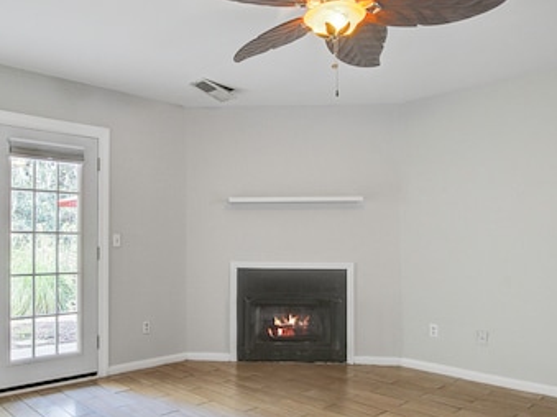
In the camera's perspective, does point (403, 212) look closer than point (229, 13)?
No

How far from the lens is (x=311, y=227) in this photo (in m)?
4.84

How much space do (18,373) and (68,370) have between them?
409mm

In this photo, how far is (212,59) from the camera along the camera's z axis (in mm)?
3616

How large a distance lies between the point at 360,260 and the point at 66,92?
3093 millimetres

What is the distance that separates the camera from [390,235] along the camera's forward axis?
4.87 meters

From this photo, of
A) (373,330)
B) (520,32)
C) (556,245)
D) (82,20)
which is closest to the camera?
(82,20)

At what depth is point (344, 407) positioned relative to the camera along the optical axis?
3.40m

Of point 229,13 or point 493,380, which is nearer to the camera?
point 229,13

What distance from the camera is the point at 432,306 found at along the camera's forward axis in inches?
183

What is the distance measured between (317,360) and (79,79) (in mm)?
3373

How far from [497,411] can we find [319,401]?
121 centimetres

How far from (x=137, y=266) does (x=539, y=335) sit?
3376 mm

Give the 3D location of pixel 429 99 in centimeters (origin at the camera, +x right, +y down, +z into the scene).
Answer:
(136, -99, 479)

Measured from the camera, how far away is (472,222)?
4475 millimetres

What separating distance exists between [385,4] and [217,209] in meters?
2.86

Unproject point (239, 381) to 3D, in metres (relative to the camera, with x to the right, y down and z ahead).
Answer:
(-0.34, 1.46, 3.95)

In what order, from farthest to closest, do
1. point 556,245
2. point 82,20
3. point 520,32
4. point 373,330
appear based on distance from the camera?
point 373,330
point 556,245
point 520,32
point 82,20

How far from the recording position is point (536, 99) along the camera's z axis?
4205 millimetres

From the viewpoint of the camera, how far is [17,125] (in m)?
3.51

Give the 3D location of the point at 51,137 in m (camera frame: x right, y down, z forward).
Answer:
(-1.84, -0.58, 3.73)

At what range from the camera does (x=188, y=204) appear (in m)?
4.77

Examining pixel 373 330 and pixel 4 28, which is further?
pixel 373 330
